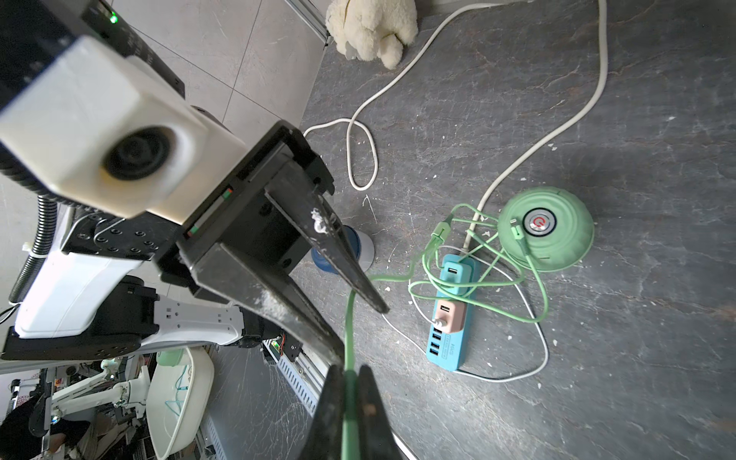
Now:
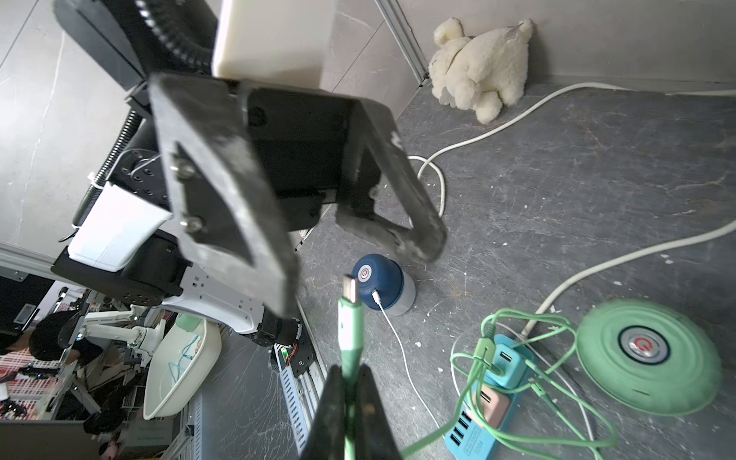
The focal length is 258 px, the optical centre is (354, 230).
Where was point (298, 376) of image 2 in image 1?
[294, 359]
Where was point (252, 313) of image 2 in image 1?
[233, 322]
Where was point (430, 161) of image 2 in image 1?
[354, 120]
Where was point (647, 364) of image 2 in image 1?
[544, 236]
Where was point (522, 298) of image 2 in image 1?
[458, 218]
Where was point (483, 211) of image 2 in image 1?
[411, 152]
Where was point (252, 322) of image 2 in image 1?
[235, 330]
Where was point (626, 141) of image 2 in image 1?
[507, 53]
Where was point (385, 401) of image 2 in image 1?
[373, 346]
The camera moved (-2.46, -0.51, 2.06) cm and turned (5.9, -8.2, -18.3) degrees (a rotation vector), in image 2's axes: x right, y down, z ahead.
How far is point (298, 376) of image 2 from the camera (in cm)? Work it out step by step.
In image 1: (294, 359)
Lens distortion: small, but non-square pixels can throw off triangulation
Estimated depth ≈ 59.4 cm
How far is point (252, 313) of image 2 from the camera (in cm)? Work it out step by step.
In image 1: (233, 322)
Lens distortion: small
With the camera's turn undone = (233, 322) rotated by (-5.9, 8.2, 18.3) degrees = (246, 309)
Shift in x = 246 − 252 = -6 px, too small to triangulate
Estimated depth ≈ 54.0 cm
